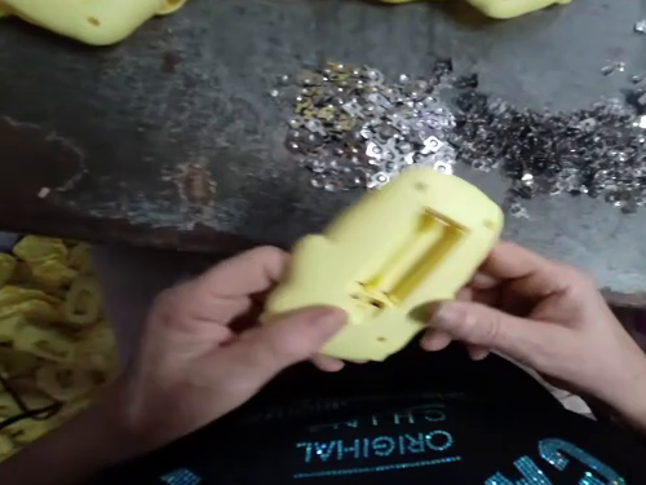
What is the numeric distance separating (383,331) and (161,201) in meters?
0.163

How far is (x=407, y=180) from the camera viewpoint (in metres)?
0.161

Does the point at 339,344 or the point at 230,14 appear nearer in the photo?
the point at 339,344

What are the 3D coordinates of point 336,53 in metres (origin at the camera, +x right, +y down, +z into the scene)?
(0.012, -0.150, 0.277)

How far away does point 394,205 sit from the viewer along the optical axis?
0.529 feet

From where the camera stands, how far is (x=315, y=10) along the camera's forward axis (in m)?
0.286

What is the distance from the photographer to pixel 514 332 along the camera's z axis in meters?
0.162

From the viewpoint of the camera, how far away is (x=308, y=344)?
0.169 meters

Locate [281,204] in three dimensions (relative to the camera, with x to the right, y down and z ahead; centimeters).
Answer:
(-2.1, -2.8, 26.1)

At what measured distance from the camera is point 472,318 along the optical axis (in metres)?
0.164

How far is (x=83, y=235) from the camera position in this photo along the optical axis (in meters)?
0.276

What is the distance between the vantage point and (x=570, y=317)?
0.535 ft

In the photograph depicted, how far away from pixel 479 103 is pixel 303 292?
197mm

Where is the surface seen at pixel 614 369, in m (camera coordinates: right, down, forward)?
(0.129, 0.076, 0.155)

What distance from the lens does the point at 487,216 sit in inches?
6.47

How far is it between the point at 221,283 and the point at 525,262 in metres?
0.130

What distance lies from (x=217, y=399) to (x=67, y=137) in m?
0.211

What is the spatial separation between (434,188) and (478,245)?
36 millimetres

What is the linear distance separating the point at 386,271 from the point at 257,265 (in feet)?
0.172
